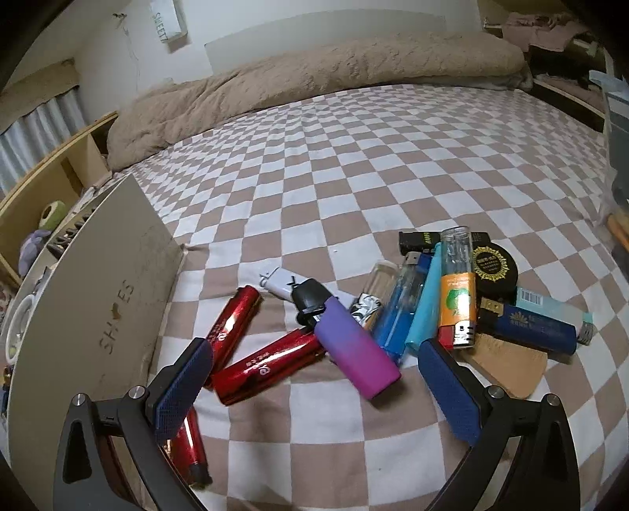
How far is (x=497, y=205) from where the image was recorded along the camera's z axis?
189mm

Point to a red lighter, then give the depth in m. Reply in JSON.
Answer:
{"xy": [271, 364], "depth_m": 0.136}

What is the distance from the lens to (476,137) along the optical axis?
0.296 metres

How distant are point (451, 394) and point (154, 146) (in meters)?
1.111

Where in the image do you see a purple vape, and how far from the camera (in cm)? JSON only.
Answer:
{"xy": [346, 342], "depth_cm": 12.2}

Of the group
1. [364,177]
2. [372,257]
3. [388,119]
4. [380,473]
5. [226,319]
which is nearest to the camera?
[380,473]

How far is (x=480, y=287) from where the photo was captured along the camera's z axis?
12.6 cm

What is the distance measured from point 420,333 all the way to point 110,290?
22.0 cm

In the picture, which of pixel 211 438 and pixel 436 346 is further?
pixel 211 438

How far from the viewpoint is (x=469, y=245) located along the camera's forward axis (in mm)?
138

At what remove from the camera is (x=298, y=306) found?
14.7cm

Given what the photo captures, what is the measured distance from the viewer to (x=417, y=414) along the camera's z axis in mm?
104

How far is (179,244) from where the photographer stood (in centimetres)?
26.3

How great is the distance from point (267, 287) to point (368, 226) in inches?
4.05

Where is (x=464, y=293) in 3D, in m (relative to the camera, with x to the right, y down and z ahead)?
(0.086, 0.013, 0.121)

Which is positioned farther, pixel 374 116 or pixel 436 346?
pixel 374 116

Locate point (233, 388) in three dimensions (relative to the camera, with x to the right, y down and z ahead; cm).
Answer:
(-5.0, 7.2, 12.9)

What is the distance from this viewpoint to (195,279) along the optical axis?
213 mm

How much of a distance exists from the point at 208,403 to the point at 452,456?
0.151 m
